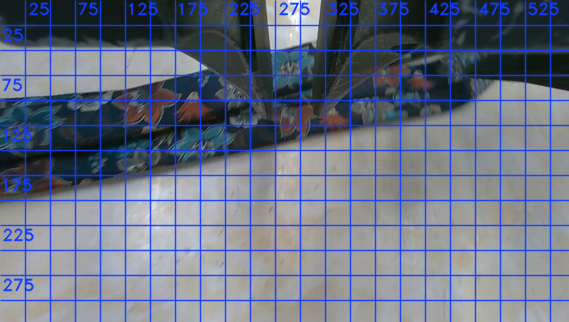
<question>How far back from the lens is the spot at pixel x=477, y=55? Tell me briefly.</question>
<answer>About 234 millimeters.</answer>
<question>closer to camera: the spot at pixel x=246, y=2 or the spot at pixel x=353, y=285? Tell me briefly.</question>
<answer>That would be the spot at pixel x=246, y=2.</answer>
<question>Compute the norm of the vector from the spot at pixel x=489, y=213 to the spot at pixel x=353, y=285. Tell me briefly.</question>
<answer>It's about 114 millimeters.</answer>
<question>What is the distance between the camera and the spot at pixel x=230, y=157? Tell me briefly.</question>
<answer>It's 206 millimeters away.</answer>
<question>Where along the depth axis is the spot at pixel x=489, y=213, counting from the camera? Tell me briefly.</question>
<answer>Around 225 millimeters.</answer>
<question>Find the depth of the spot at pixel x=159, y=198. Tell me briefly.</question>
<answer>The depth is 192 millimeters.</answer>
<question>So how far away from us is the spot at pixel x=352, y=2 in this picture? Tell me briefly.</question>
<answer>Estimated at 64 millimeters.</answer>
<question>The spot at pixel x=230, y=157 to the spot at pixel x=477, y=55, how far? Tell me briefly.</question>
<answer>About 195 millimeters, straight-line.</answer>
